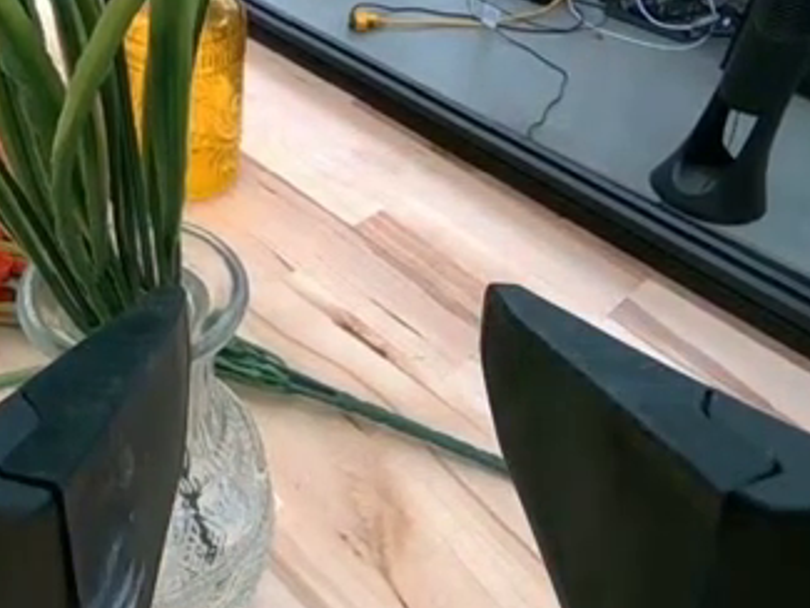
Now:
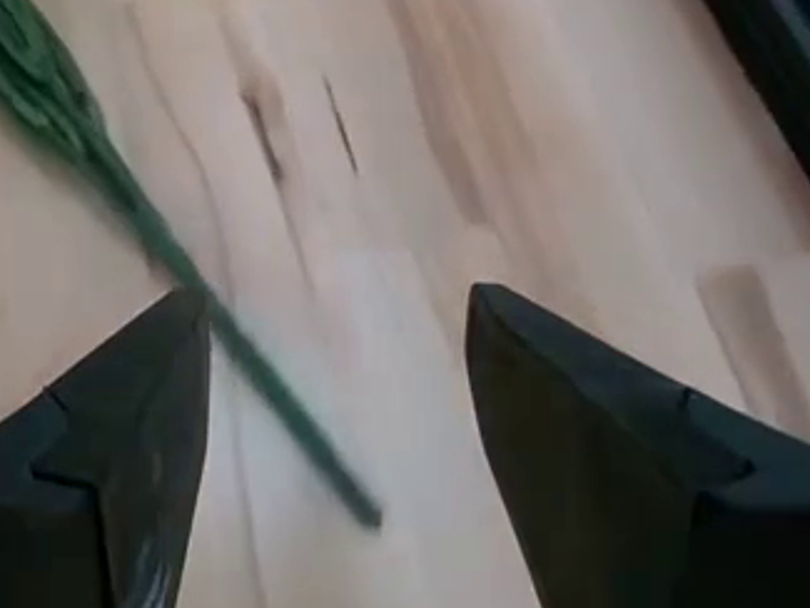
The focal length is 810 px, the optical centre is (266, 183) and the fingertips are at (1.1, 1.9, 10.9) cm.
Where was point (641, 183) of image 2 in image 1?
[550, 282]
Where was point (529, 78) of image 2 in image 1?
[465, 256]
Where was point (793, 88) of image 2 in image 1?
[580, 209]
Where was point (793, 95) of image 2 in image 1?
[583, 212]
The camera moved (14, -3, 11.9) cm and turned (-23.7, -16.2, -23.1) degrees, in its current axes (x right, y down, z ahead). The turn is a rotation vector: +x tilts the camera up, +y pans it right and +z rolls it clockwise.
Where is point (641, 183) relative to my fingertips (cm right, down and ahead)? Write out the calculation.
Same point in image 1: (550, 282)
Lens distortion: small
Without the rotation = (550, 282) rotated by (23.7, 16.2, 23.1) degrees = (839, 112)
Shift in x = 839 - 641 = 198 px
Pixels from centre = 839 - 266 = 573 px
Depth = (focal length × move right - pixels from centre × move ahead) / shift = (810 × 14 - 573 × 11.9) / 198 = (11340 - 6818.7) / 198 = 4521.3 / 198 = 22.8 cm
Right of the camera = (x - centre x) × depth / focal length = (641 - 266) × 22.8 / 810 = 10.6 cm
Down from the camera = (y - centre y) × depth / focal length = (183 - 183) × 22.8 / 810 = 0.0 cm
Offset = (right, down, depth) - fingertips = (10.6, 0.0, 22.8) - (1.1, 1.9, 10.9) = (9.5, -1.9, 11.9) cm
If I closed now, would that point be between the fingertips? no
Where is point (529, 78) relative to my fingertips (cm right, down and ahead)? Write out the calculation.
Same point in image 1: (465, 256)
Lens distortion: small
Without the rotation = (465, 256) rotated by (23.7, 16.2, 23.1) degrees = (760, 45)
Shift in x = 760 - 529 = 231 px
Pixels from centre = 760 - 266 = 494 px
Depth = (focal length × move right - pixels from centre × move ahead) / shift = (810 × 14 - 494 × 11.9) / 231 = (11340 - 5878.6) / 231 = 5461.4 / 231 = 23.6 cm
Right of the camera = (x - centre x) × depth / focal length = (529 - 266) × 23.6 / 810 = 7.7 cm
Down from the camera = (y - centre y) × depth / focal length = (78 - 183) × 23.6 / 810 = -3.1 cm
Offset = (right, down, depth) - fingertips = (7.7, -3.1, 23.6) - (1.1, 1.9, 10.9) = (6.6, -5.0, 12.7) cm
If I closed now, would that point be between the fingertips? no
